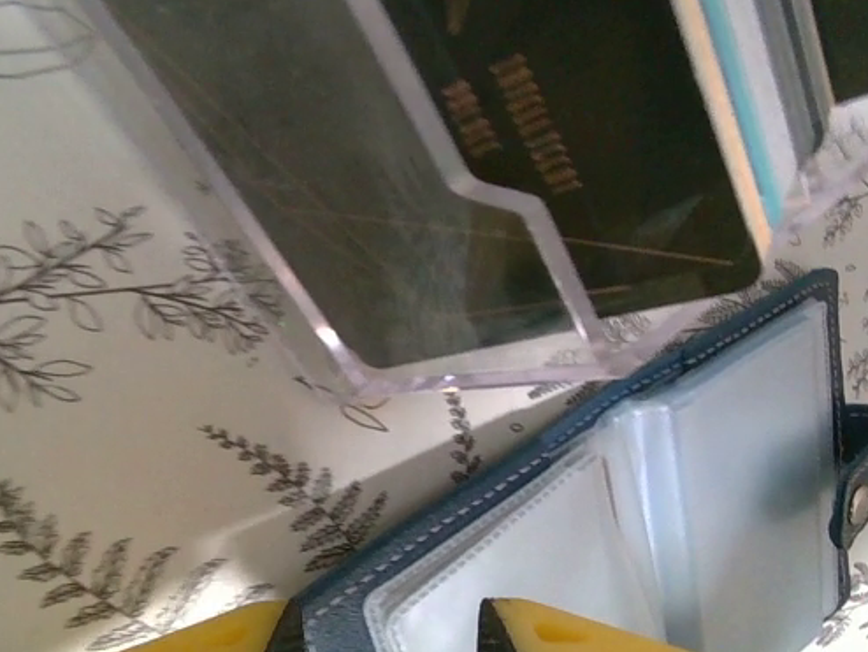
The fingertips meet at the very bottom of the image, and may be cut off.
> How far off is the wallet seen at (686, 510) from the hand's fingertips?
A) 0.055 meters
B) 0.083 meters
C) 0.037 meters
B) 0.083 meters
